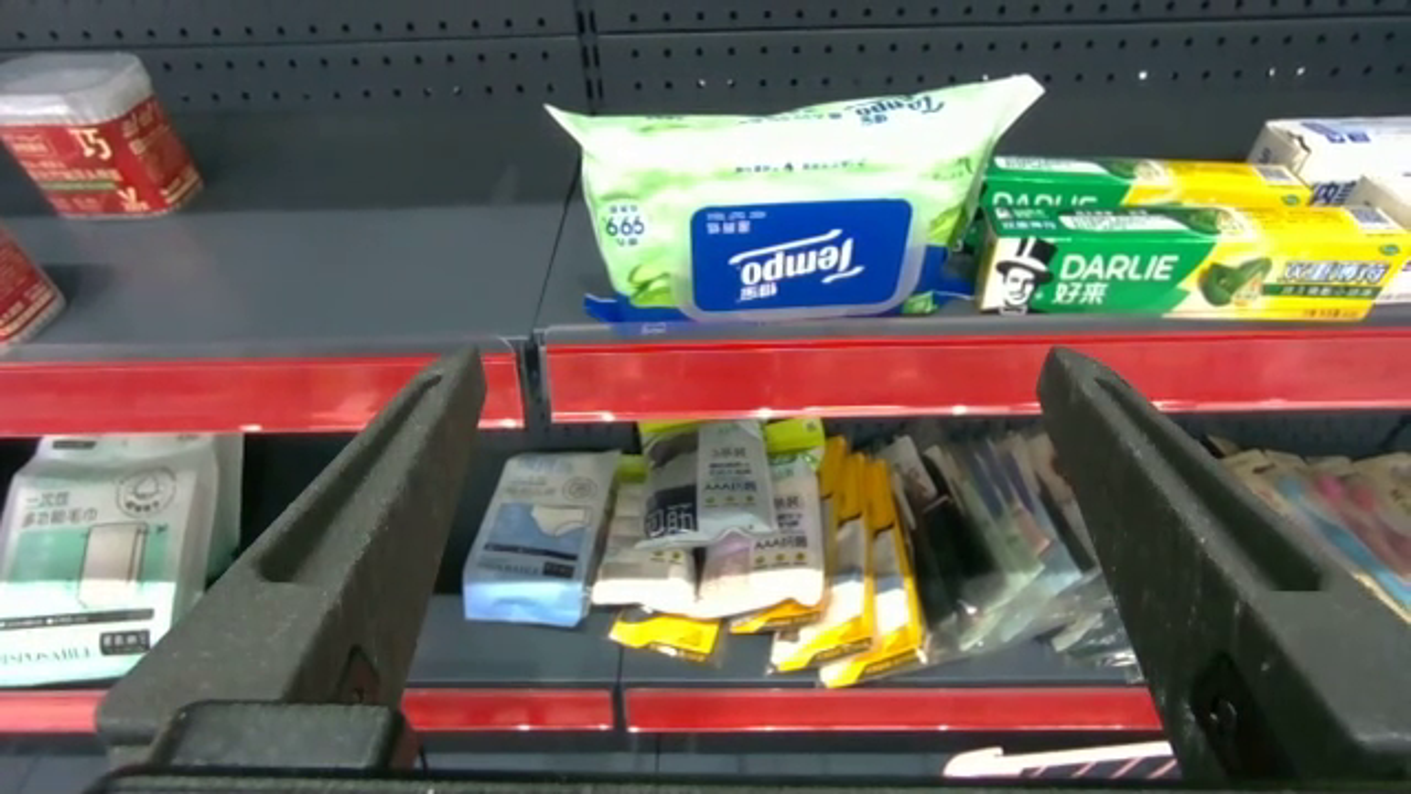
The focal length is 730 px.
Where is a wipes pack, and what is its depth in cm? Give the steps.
Position in the image: (772, 217)
Opposite edges: (796, 111), (811, 316)
Apparent size = sqrt((811 - 796)**2 + (316 - 111)**2) = 206 px
True size ~ 9.0 cm
Distance = focal length * true size / apparent size = 730 * 9.0 / 206 = 31.9 cm
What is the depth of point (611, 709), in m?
0.681
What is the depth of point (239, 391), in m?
0.372
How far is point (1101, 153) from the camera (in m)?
0.504
